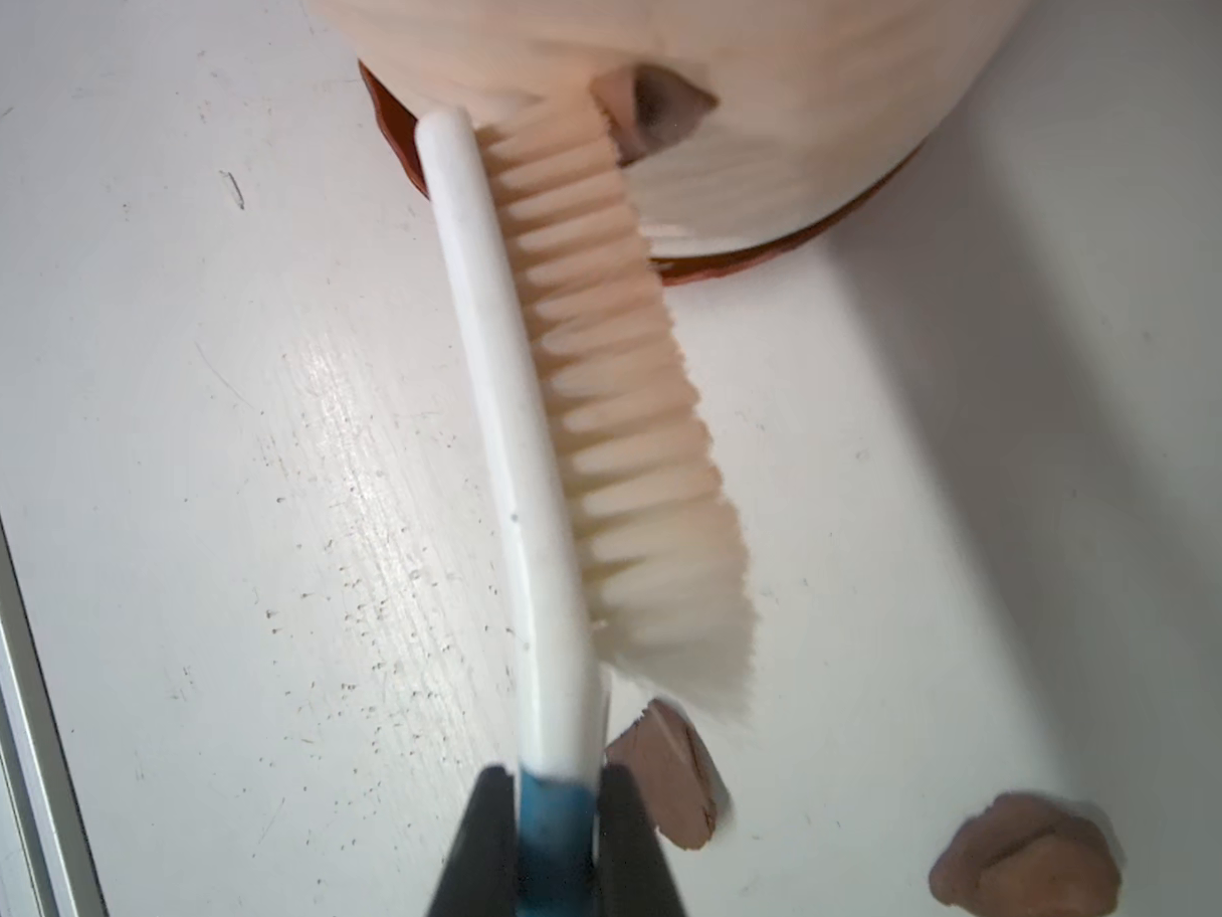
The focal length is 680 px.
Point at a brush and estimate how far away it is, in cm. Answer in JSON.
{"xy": [620, 532], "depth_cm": 8.5}
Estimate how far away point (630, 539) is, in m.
0.084
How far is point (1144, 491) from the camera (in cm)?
21.0
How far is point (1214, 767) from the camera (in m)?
0.203
